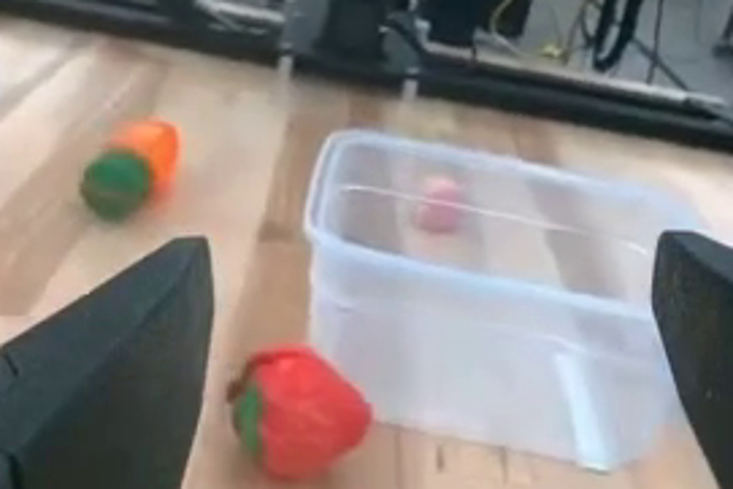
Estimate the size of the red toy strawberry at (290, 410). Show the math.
Physical size ≈ 4.6 cm
Endpoints: (247, 367), (339, 459)
Apparent size = √((339 - 247)² + (459 - 367)²) = 130 px
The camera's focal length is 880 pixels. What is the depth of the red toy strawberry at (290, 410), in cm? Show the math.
Distance = focal length · physical size / apparent size = 880 · 4.6 / 130 = 31.1 cm
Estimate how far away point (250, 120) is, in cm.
63.9
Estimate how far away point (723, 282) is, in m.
0.089
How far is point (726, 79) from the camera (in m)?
4.201
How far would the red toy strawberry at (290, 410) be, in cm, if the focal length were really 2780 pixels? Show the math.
Distance = focal length · physical size / apparent size = 2780 · 4.6 / 130 = 98.4 cm
